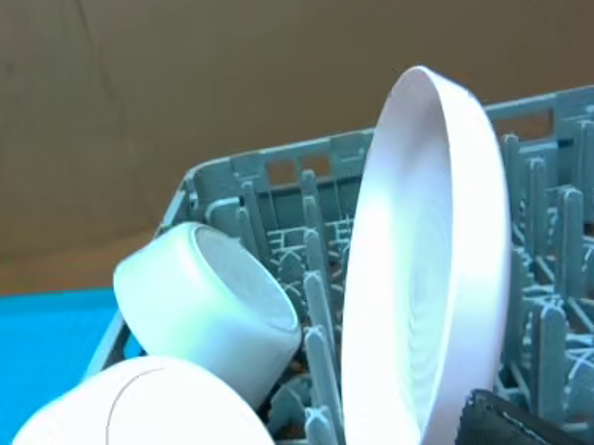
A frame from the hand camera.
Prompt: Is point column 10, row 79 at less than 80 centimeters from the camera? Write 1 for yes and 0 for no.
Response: 1

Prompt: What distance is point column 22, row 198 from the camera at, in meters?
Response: about 0.598 meters

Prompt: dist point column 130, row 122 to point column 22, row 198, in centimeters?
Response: about 17.7 centimeters

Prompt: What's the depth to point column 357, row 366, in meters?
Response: about 0.278 meters

